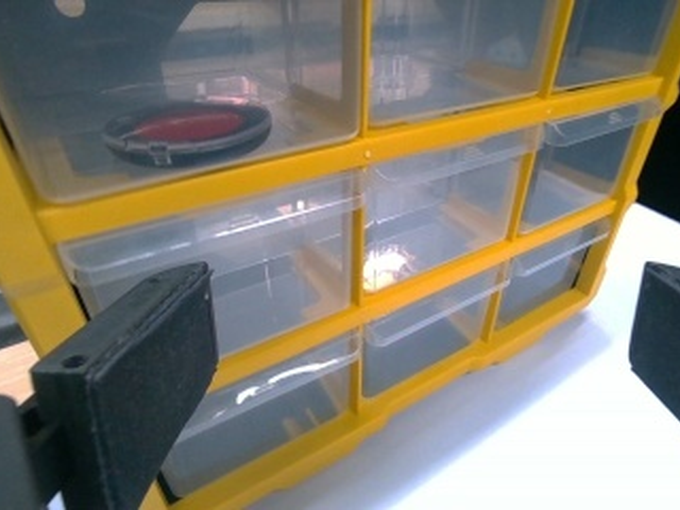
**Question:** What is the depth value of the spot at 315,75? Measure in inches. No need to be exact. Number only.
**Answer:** 7

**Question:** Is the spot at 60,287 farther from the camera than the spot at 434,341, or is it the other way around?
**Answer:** spot at 434,341

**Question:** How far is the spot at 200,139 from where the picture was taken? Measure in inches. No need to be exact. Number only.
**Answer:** 6

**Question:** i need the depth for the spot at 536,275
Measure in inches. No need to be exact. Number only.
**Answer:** 14

